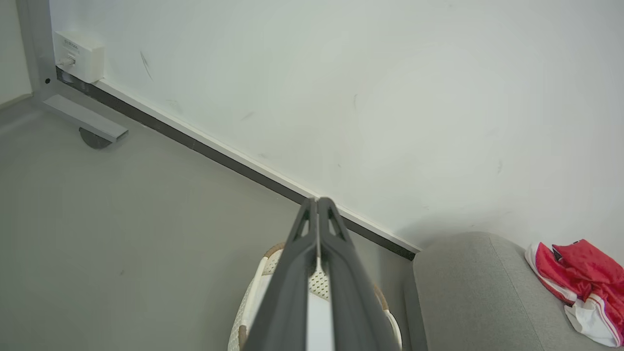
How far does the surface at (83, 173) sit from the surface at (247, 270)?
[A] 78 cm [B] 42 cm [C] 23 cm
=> [B]
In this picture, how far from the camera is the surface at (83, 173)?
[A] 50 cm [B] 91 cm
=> [A]
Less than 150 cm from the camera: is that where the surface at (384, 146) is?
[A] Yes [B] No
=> [A]
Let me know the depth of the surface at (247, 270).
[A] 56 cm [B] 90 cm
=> [A]
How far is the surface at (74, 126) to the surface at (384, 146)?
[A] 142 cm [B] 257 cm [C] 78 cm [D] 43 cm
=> [C]
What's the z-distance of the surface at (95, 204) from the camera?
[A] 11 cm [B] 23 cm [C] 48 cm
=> [C]
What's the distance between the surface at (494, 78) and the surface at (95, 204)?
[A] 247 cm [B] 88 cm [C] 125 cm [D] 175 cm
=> [B]
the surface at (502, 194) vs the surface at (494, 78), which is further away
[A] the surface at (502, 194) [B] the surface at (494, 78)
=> [A]
